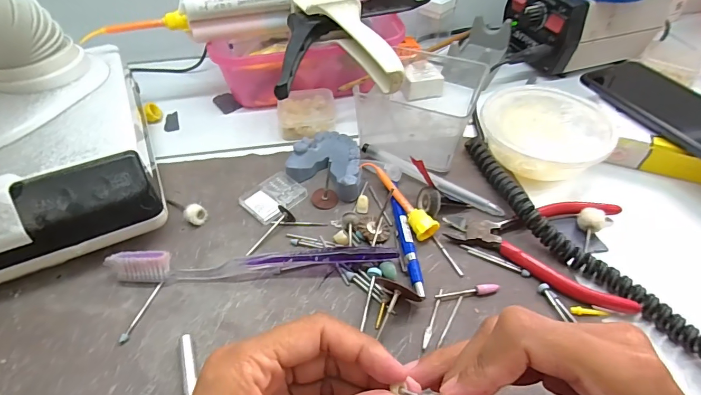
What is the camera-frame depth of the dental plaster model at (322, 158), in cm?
33.1
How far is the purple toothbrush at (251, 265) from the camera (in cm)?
26.9
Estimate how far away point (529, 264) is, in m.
0.28
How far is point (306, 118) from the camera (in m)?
0.38
